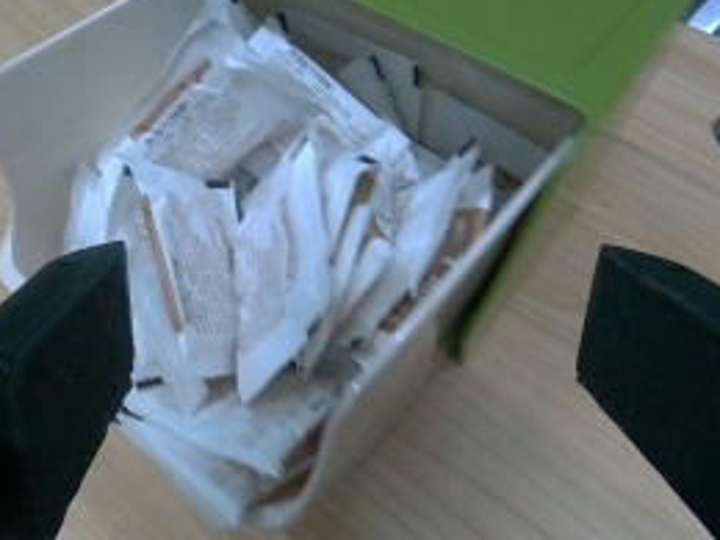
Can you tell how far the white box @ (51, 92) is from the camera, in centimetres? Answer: I'd say 17.5 centimetres.
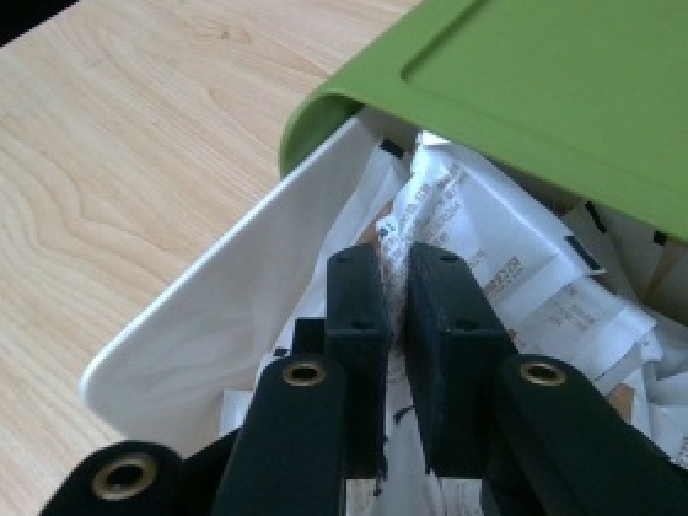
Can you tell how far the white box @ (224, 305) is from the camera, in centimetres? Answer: I'd say 12.8 centimetres.
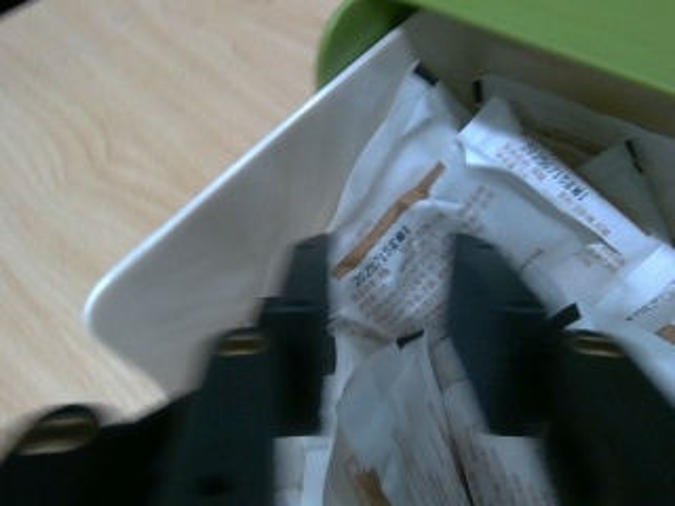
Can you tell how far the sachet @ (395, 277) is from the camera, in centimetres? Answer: I'd say 9.6 centimetres.
